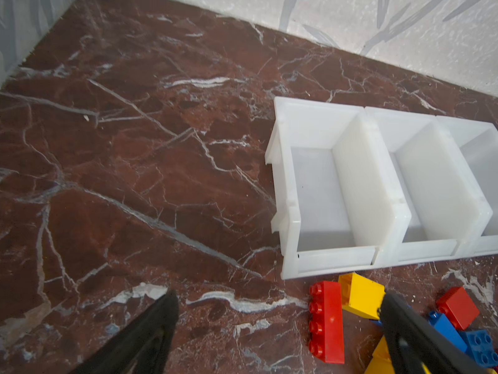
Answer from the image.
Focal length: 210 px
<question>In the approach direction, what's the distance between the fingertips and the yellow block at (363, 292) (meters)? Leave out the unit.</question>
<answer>0.089</answer>
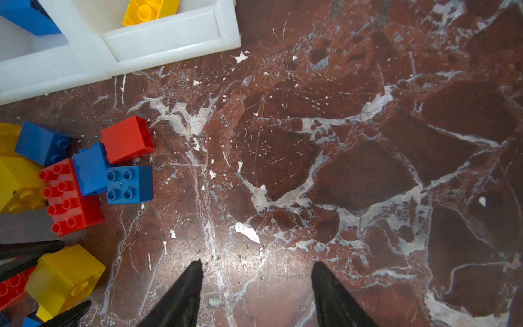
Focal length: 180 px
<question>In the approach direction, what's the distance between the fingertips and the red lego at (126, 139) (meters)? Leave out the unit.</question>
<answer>0.105</answer>
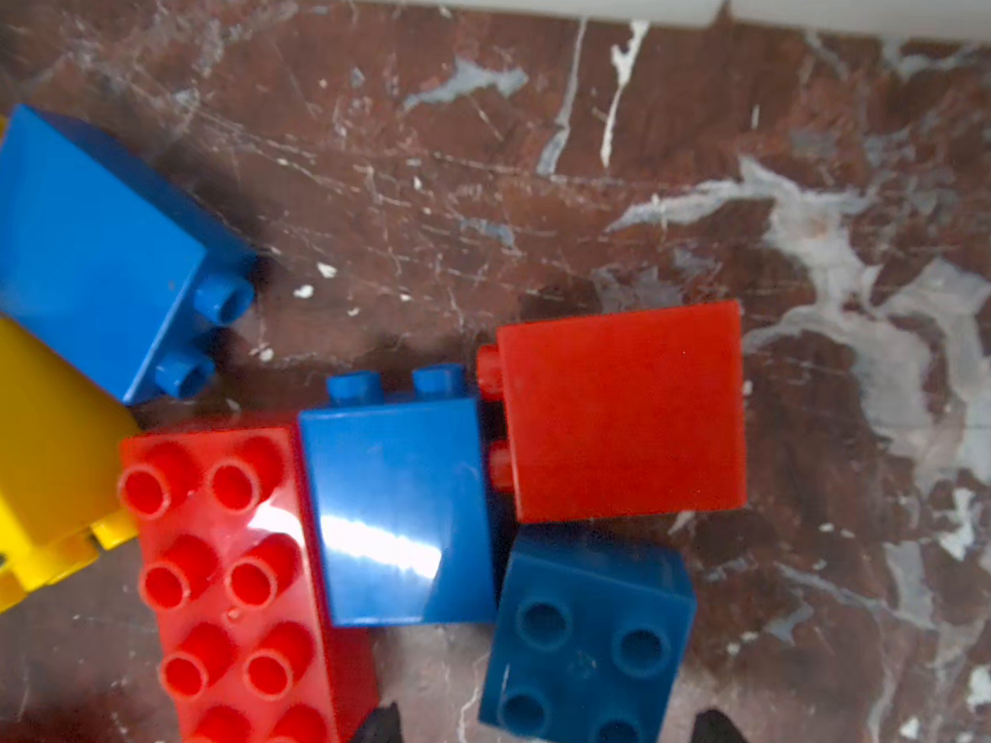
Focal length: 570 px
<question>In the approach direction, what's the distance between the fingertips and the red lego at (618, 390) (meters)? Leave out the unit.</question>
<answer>0.021</answer>
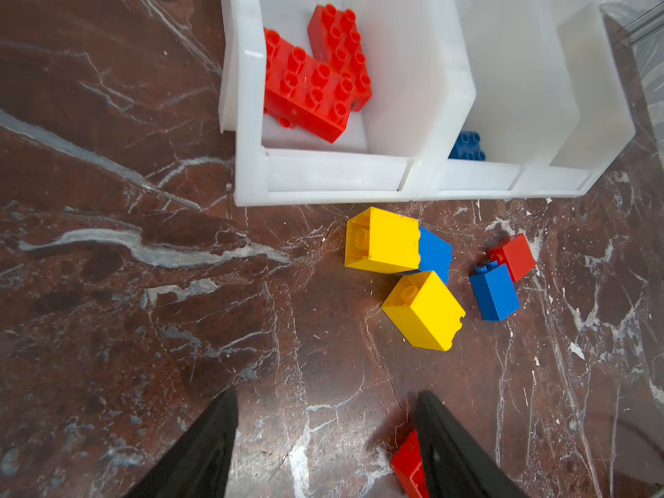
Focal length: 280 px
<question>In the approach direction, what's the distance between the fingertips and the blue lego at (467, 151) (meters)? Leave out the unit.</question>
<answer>0.189</answer>
